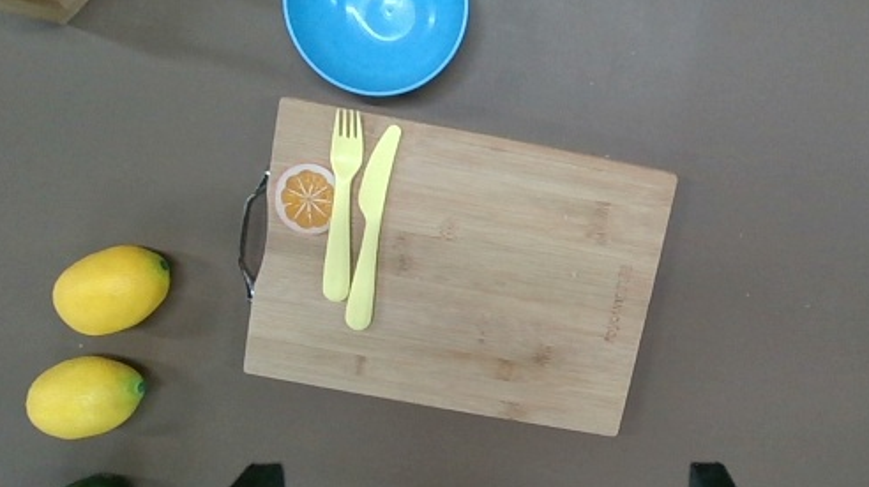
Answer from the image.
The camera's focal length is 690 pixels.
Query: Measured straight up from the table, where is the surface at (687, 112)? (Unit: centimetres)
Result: 0.0 centimetres
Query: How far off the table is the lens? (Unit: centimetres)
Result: 57.8 centimetres
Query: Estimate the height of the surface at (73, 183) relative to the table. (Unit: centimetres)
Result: 0.0 centimetres
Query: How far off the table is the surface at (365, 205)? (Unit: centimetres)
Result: 1.9 centimetres
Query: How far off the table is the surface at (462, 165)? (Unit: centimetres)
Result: 1.6 centimetres
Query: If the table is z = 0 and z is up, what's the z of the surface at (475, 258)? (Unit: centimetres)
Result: 1.5 centimetres
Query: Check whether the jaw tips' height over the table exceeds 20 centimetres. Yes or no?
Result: Yes
